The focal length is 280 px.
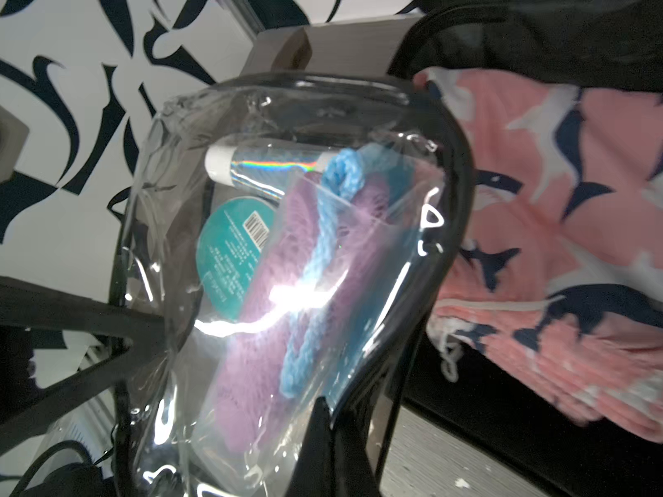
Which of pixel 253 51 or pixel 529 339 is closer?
pixel 529 339

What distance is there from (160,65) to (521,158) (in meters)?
0.620

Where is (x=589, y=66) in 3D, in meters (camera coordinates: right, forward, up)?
(0.229, 0.244, 0.152)

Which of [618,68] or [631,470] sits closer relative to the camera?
[631,470]

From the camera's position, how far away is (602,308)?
0.651ft

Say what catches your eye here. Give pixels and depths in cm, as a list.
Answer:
- folded pink garment [576, 206]: 21.9 cm

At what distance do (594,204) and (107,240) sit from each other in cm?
71.4

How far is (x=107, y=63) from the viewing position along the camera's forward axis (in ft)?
1.555

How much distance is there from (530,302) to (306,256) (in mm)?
201

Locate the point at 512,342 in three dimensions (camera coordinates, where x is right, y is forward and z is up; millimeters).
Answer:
(135, 206, -66)

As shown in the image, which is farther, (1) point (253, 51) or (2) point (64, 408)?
(1) point (253, 51)

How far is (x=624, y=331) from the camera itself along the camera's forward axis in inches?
7.46

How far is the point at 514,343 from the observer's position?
20.5 centimetres

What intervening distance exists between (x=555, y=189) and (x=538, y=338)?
0.379ft

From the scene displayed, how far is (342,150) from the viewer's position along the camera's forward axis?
9.0cm

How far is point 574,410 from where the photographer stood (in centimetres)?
19.5

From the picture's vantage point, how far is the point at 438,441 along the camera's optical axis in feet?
0.894

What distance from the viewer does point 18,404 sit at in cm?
11.9
